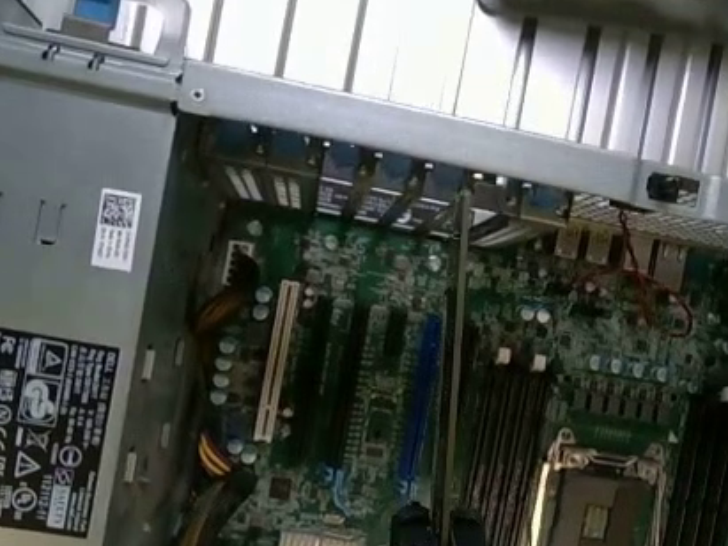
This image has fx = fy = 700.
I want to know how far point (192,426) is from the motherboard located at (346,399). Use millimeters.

Best guess: 84 mm.

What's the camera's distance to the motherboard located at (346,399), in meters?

That's 0.377 m.

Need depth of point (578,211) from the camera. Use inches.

Close to 12.7 in.

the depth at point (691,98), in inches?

That's 16.8 in.

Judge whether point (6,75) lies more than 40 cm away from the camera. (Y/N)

N

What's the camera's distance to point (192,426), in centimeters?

Depth: 37.2 cm.

